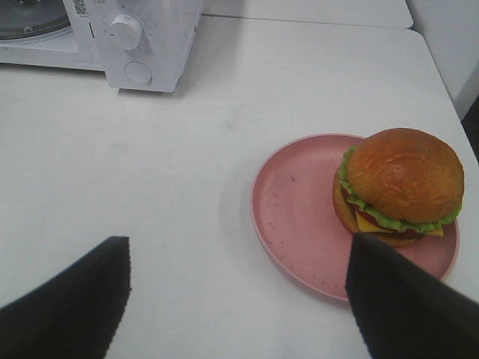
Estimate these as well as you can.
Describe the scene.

A burger with lettuce and cheese sits toward the right side of a round pink plate on a white surface. Part of a grey appliance with round knobs is visible at the top left. Two dark, blurry gripper fingers reach in from the bottom of the view.

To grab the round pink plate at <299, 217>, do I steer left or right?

Right

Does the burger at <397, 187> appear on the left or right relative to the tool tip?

Right

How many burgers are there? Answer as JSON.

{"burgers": 1}

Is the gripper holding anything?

No, the gripper's fingers are open and empty.

